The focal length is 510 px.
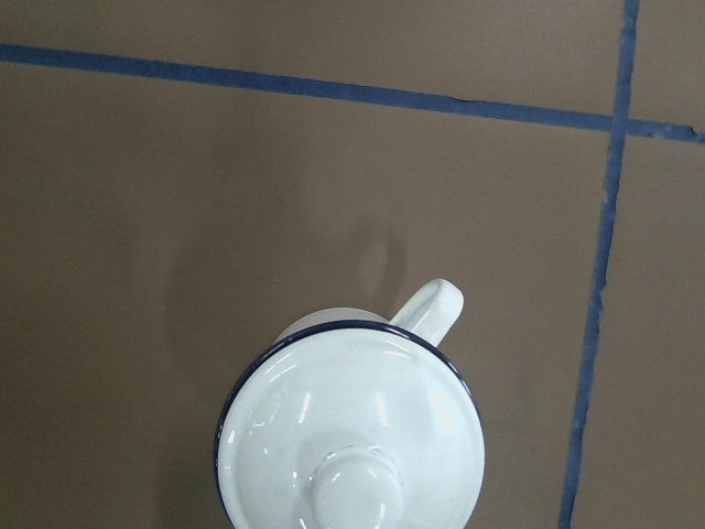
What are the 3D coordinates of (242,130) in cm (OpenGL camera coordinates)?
(-6.4, 7.9, -29.8)

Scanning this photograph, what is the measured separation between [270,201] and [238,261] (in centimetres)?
4.0

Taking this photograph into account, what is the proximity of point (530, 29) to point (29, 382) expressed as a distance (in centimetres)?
36.2

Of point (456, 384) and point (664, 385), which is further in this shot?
point (664, 385)

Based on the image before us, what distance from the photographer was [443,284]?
0.814 feet

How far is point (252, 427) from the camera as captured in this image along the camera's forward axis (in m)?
0.190

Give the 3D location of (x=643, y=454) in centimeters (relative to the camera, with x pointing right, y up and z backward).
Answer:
(18.5, -11.9, -32.3)

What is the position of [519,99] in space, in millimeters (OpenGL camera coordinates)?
(99, 100, -305)

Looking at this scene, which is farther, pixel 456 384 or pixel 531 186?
pixel 531 186

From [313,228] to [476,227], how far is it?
0.322ft

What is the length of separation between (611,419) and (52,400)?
0.341 meters

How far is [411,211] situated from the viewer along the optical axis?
12.03 inches

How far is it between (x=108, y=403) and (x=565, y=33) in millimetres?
350

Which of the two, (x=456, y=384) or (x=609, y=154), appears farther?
(x=609, y=154)

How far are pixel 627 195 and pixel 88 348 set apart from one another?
1.101ft

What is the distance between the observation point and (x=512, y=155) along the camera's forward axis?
0.307 meters

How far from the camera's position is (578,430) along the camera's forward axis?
1.050 feet

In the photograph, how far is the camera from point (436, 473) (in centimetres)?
18.9

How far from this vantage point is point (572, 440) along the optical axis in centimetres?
32.0

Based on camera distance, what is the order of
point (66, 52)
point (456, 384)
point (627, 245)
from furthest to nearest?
point (627, 245)
point (66, 52)
point (456, 384)

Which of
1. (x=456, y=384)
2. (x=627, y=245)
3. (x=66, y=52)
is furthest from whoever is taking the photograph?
(x=627, y=245)

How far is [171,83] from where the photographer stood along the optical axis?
0.294m

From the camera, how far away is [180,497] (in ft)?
1.013
